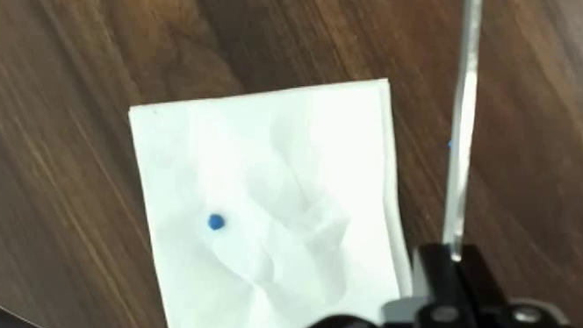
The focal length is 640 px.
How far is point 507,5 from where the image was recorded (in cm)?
26.6

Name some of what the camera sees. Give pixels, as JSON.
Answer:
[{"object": "handle", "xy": [468, 78]}]

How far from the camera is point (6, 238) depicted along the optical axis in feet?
1.107

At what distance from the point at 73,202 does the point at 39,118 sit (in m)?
0.043

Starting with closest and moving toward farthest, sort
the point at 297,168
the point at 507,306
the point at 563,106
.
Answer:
the point at 507,306 < the point at 563,106 < the point at 297,168

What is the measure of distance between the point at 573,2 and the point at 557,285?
0.120 meters

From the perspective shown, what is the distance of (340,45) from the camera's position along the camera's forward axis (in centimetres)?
28.3

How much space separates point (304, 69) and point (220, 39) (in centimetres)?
4.0

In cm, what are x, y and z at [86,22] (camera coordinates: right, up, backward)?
(-9.3, 6.4, -30.9)

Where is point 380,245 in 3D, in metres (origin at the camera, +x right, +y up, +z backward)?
(0.040, -0.037, -0.287)

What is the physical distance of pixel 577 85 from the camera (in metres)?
0.264

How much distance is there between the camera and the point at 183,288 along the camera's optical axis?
31.6 cm

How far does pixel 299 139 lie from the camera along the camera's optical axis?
0.291 m

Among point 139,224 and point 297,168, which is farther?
point 139,224

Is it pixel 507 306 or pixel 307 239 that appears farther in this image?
pixel 307 239

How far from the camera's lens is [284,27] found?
288mm

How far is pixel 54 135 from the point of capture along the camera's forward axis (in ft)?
1.056

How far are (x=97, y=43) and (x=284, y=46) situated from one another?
89 mm
